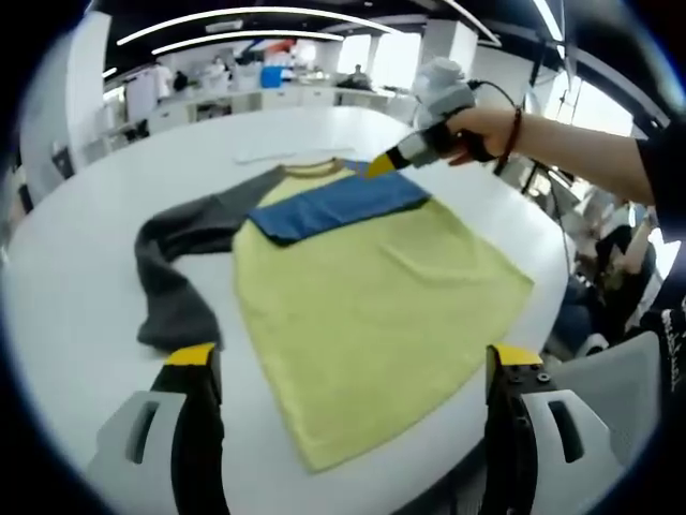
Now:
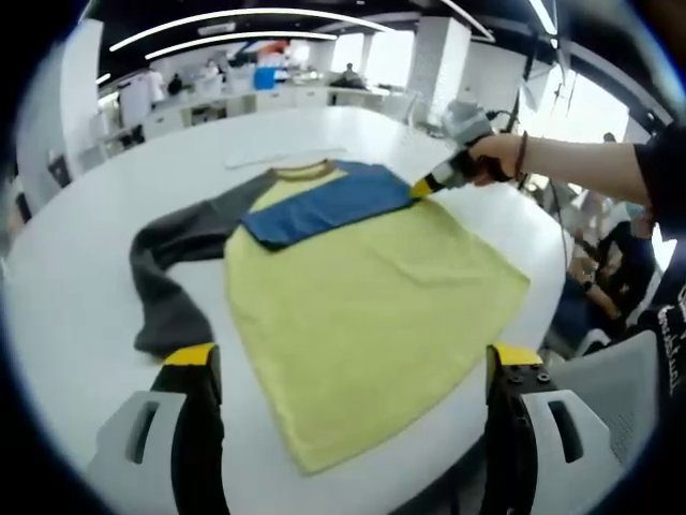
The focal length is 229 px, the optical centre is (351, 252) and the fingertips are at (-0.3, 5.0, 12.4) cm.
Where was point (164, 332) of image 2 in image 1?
[169, 326]
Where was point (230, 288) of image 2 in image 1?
[239, 282]
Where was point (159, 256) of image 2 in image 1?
[165, 248]
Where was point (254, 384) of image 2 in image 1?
[262, 380]
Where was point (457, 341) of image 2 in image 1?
[461, 342]
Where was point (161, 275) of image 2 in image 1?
[167, 266]
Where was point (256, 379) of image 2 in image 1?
[264, 375]
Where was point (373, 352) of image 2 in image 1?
[380, 350]
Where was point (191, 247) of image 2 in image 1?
[198, 240]
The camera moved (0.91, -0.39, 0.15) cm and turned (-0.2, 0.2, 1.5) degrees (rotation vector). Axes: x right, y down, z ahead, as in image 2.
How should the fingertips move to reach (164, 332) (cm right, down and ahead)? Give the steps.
Match in image 1: (169, 326)
Lens distortion: too large to triangulate
Estimated depth ~ 15.3 cm
Right of the camera ~ -17.8 cm
Down from the camera ~ 7.6 cm
From the fingertips = (right, down, depth) - fingertips = (-17.8, 7.6, 15.3) - (-0.3, 5.0, 12.4) = (-17.5, 2.6, 2.9) cm
Would closing now pinch that exact spot? no
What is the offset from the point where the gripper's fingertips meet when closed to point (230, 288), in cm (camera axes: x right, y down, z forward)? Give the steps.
Match in image 1: (239, 282)
Lens distortion: too large to triangulate
Estimated depth ~ 21.5 cm
Right of the camera ~ -12.7 cm
Down from the camera ~ 3.7 cm
From the fingertips = (right, down, depth) - fingertips = (-12.7, 3.7, 21.5) - (-0.3, 5.0, 12.4) = (-12.4, -1.3, 9.1) cm
Would closing now pinch that exact spot? no
